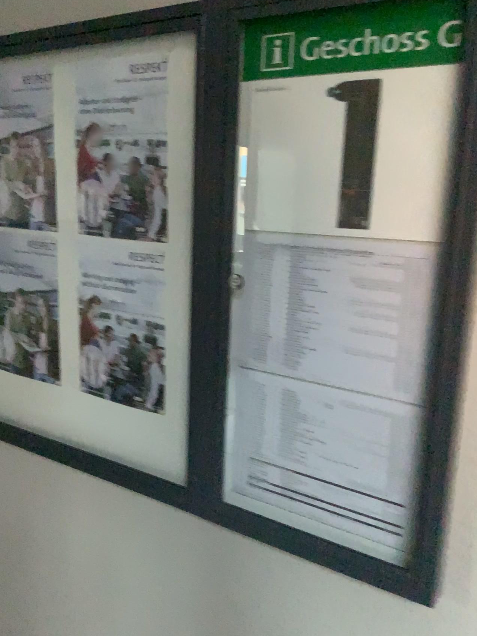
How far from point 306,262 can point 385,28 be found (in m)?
0.45

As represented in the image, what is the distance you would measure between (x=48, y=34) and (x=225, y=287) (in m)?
0.81

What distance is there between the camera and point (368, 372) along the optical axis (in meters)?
1.19

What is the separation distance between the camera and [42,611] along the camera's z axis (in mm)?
1907

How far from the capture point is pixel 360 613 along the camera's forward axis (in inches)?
50.6

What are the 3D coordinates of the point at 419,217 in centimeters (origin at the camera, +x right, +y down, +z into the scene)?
(33, -18, 108)

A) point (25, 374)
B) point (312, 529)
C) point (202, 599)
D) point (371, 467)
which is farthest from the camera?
point (25, 374)

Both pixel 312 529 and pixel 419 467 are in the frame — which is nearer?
pixel 419 467

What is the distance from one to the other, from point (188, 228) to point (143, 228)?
0.14 meters

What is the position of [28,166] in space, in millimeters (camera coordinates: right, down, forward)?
(-576, -415, 1625)

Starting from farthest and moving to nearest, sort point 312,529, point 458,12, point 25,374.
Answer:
point 25,374 → point 312,529 → point 458,12

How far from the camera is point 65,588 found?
1829mm

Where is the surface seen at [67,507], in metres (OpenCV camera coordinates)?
(-0.50, 0.56, 1.77)

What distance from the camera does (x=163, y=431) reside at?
1.51 meters

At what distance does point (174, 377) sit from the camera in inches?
57.5

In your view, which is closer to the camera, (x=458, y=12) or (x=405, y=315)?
(x=458, y=12)

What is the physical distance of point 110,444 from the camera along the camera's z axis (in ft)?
5.34

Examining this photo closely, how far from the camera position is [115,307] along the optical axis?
1.52m

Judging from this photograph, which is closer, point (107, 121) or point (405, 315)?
point (405, 315)

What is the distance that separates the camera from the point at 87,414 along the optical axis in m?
1.65

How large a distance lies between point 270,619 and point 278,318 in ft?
2.36

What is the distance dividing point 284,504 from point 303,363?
0.33 metres

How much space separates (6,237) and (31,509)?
845mm
